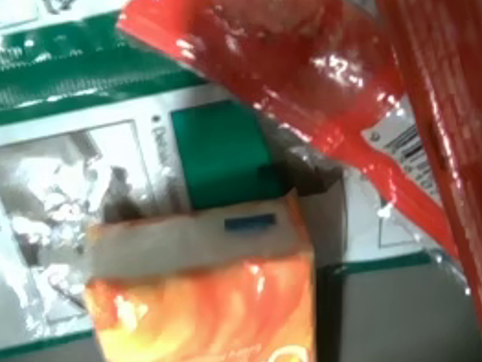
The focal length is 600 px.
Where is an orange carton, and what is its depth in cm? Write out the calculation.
Location: (201, 285)
Endpoints: (106, 354), (313, 322)
Size in the image = √((313 - 106)² + (354 - 322)²) = 209 px
Physical size ≈ 4.7 cm
Distance = focal length · physical size / size in the image = 600 · 4.7 / 209 = 13.5 cm
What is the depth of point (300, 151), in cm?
14.6
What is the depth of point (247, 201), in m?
0.151
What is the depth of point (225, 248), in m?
0.132
